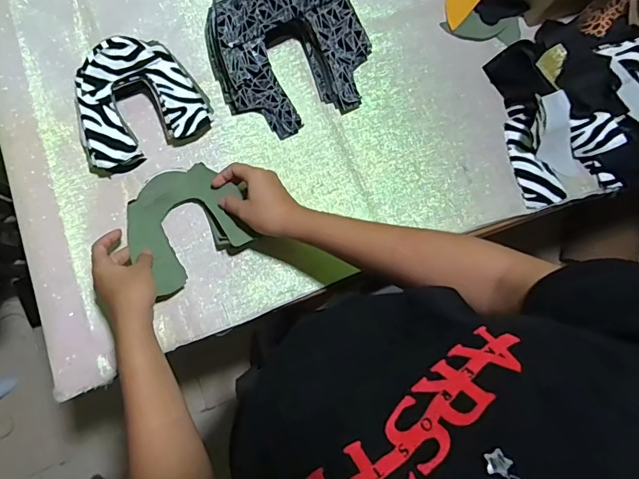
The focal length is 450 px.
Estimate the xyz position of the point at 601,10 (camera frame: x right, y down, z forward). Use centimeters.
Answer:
(35.8, -29.8, 60.8)

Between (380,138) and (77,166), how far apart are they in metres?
0.41

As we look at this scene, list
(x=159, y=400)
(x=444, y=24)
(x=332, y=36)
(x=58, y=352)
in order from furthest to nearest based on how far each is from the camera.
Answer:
(x=444, y=24) > (x=332, y=36) > (x=58, y=352) > (x=159, y=400)

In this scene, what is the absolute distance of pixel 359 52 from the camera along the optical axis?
23.31 inches

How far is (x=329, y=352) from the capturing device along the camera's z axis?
0.45 m

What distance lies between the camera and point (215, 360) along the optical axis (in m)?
1.33

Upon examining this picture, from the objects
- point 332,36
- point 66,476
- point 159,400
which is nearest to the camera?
point 159,400

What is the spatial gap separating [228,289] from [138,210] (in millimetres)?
155

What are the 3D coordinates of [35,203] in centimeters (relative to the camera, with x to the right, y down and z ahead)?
(-37.2, -4.7, 53.6)

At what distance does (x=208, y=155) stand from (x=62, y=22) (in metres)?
0.30

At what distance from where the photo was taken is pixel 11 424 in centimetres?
118.1

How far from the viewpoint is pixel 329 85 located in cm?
58.9

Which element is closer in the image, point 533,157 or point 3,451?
point 533,157

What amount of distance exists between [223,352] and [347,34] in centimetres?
103.2

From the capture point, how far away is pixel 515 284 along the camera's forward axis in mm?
371

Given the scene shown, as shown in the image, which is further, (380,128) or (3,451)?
(3,451)

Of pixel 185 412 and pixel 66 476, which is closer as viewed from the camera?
pixel 185 412

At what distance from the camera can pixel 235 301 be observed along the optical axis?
0.56 m

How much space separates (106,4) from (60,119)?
0.19 meters

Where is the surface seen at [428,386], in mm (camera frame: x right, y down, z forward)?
(49, 68, 232)

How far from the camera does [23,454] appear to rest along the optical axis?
1172 millimetres

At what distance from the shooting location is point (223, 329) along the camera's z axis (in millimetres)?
552

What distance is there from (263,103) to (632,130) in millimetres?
455
